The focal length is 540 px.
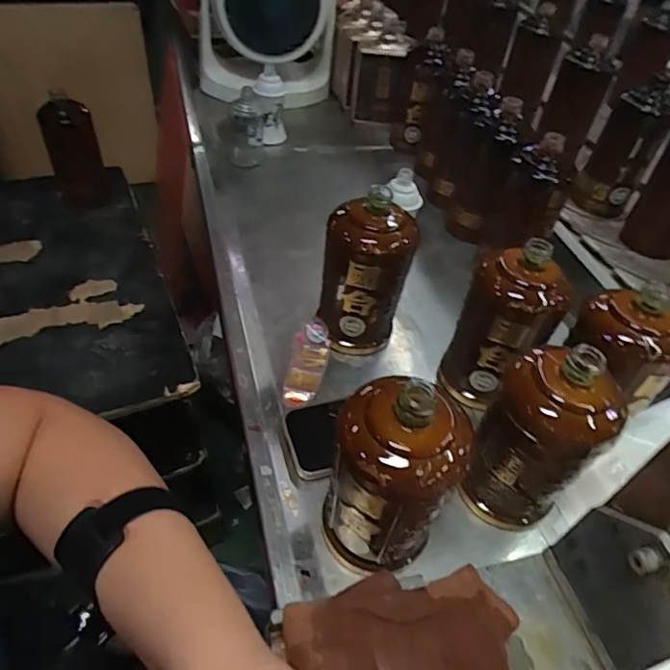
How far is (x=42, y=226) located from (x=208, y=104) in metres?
0.360

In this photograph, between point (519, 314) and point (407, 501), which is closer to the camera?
point (407, 501)

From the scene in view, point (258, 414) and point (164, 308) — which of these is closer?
point (258, 414)

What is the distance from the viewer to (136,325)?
77.0cm

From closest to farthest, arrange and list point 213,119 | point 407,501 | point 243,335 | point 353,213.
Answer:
point 407,501 < point 353,213 < point 243,335 < point 213,119

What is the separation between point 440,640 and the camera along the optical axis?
0.383m

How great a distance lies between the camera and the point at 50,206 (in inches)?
36.41

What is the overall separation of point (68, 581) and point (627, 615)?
367 millimetres

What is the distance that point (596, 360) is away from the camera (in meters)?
0.388

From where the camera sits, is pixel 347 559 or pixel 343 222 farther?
pixel 343 222

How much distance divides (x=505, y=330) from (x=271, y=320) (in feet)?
0.838

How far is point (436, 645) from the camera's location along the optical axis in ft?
1.248

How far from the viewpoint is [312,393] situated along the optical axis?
56.0 cm

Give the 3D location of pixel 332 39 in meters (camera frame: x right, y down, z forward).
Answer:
(-0.004, -0.521, 0.953)

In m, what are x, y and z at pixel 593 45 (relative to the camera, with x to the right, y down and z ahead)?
(0.387, -0.433, 0.807)

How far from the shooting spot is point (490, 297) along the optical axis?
498 millimetres

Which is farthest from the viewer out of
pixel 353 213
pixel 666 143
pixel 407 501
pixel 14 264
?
pixel 14 264

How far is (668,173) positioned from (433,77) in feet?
1.207

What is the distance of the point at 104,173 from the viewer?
909 mm

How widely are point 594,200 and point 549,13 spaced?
1.133 ft

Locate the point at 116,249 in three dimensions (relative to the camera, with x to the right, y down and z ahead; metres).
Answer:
(-0.354, -0.138, 0.875)

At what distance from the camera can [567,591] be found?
439 millimetres

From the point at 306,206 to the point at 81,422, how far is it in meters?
0.573
